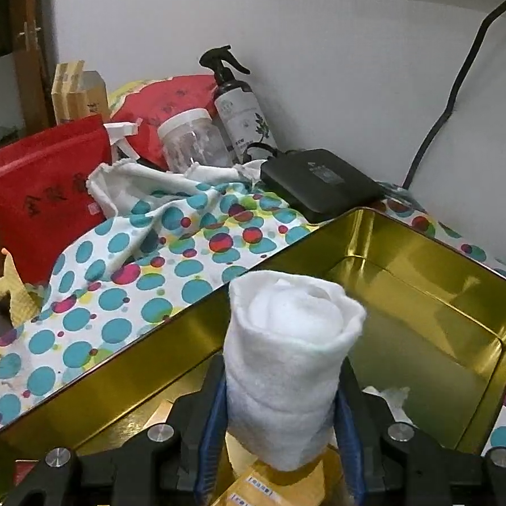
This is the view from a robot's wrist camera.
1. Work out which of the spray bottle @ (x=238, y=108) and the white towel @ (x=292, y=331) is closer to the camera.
white towel
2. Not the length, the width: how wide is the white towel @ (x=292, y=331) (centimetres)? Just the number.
3.3
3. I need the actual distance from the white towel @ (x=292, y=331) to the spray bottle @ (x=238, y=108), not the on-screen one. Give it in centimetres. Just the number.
40.1
